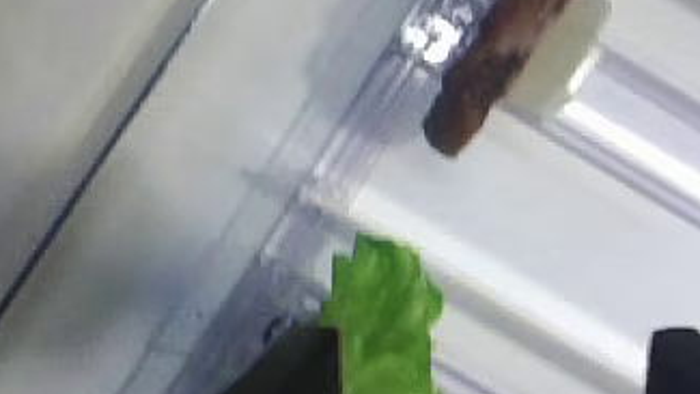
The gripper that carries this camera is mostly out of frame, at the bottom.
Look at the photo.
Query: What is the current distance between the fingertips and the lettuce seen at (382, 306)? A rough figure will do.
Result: 143 millimeters
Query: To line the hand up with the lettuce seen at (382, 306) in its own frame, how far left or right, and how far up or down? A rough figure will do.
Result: 29 millimeters left and 61 millimeters down
